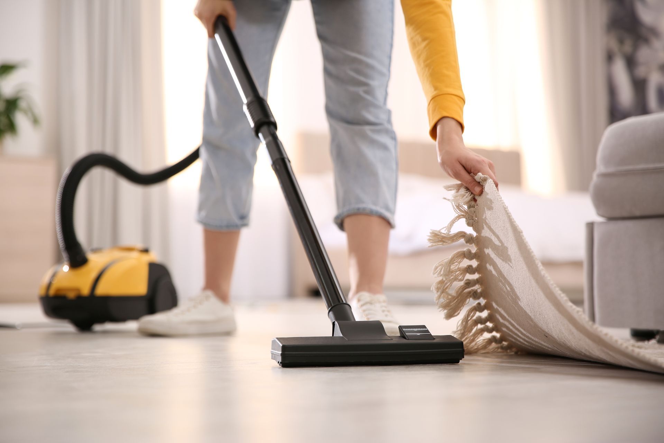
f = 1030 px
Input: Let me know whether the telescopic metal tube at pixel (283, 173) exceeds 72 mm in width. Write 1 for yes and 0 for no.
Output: 0
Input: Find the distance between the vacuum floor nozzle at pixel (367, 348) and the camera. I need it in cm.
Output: 154.0 cm
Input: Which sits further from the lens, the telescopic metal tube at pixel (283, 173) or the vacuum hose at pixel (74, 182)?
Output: the vacuum hose
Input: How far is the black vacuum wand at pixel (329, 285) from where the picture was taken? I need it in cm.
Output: 163.3 cm
